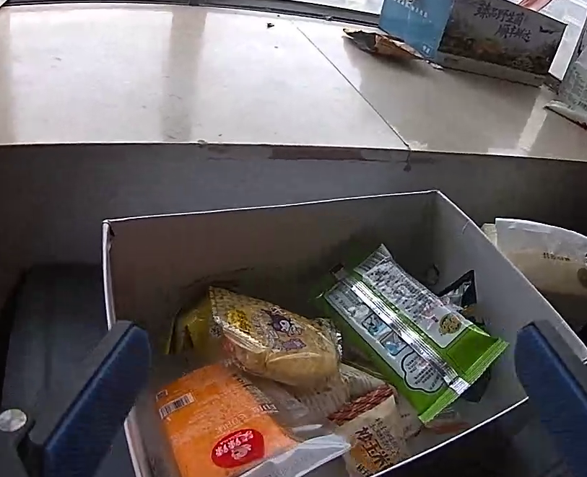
For the white open box at (272, 234) versus the yellow cake packet at (272, 335), closer to the camera is the yellow cake packet.
The nearer to the camera, of the green packet at (409, 332) and the surface at (463, 260), is the green packet at (409, 332).
The distance of the beige bag at (546, 256) from the surface at (200, 119) is about 0.37 m.
The depth of the orange packet at (222, 433) is 0.21 m.
Comparing the beige bag at (546, 256) with the printed box at (481, 22), the nearer to the camera is the beige bag.
Measured from the camera, the surface at (200, 119) is 0.39 m away.
The surface at (467, 306) lies at roughly 0.32 m from the camera.
